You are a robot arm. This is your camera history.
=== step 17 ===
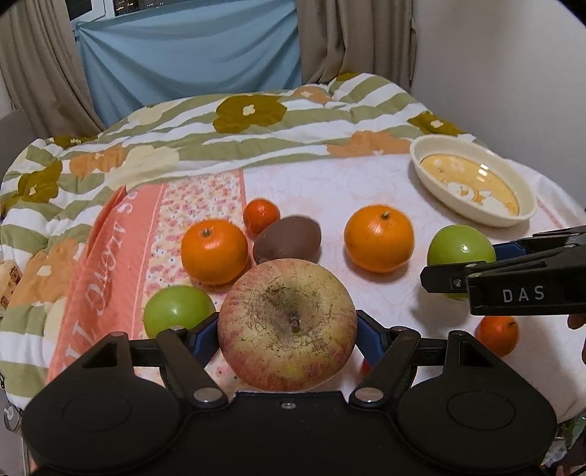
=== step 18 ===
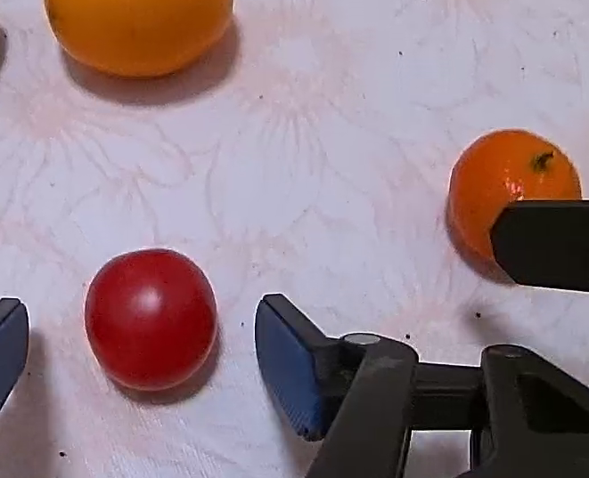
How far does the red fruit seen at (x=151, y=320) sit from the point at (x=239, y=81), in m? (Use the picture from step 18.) 0.106
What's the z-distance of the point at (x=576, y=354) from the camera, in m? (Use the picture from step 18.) 0.177
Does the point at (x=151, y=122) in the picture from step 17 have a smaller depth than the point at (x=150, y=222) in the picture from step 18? No.
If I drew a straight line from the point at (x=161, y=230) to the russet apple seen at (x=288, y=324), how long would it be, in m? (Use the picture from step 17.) 0.227
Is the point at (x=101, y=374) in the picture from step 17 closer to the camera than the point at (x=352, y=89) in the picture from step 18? Yes.
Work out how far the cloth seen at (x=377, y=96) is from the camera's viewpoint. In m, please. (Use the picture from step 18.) 0.219
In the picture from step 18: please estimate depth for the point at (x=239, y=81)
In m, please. 0.217
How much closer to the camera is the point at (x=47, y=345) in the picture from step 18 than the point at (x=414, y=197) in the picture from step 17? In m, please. 0.140
